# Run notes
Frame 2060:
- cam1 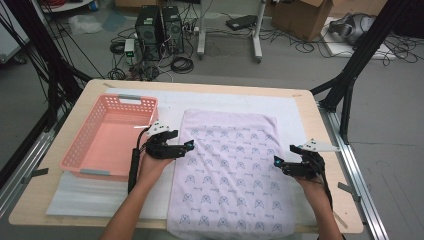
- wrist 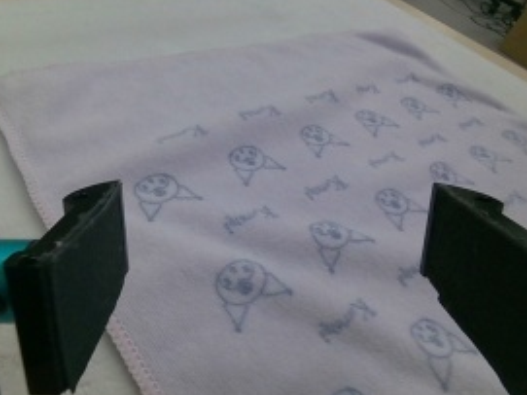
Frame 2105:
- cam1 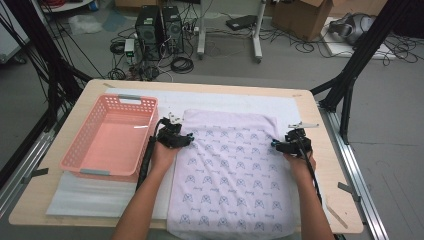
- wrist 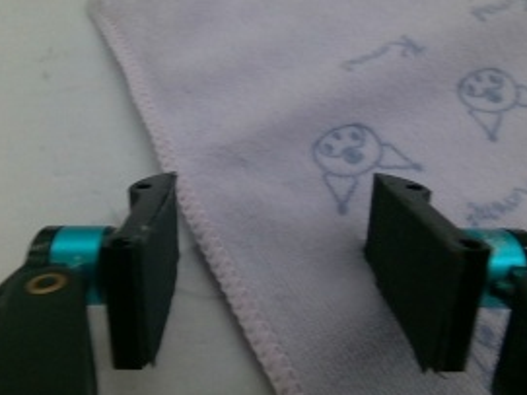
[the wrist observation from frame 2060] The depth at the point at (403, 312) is 7.3 inches.
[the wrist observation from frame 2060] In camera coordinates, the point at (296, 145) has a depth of 9.8 inches.
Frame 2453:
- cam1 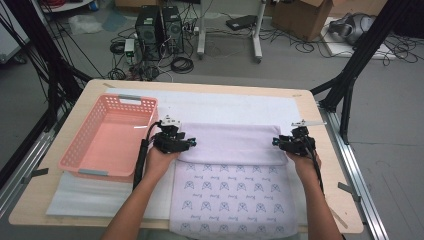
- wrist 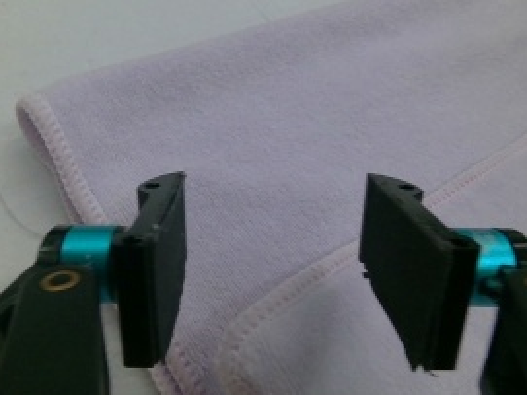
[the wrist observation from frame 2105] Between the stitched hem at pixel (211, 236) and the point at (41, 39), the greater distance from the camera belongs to the point at (41, 39).
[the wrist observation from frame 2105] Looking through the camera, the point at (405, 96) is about 5.5 inches away.
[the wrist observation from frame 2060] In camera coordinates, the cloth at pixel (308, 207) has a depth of 8.4 inches.
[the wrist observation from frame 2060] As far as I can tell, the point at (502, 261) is 3.1 inches from the camera.
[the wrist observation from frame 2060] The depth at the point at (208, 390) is 5.5 inches.
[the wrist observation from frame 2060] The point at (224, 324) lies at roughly 6.2 inches from the camera.
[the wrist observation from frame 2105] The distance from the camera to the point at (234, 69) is 5.5 inches.
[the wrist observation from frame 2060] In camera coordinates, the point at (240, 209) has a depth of 7.9 inches.
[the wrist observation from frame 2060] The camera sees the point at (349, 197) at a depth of 9.0 inches.
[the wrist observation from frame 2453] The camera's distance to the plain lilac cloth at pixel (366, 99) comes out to 7.9 inches.
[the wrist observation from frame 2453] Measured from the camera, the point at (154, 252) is 2.8 inches away.
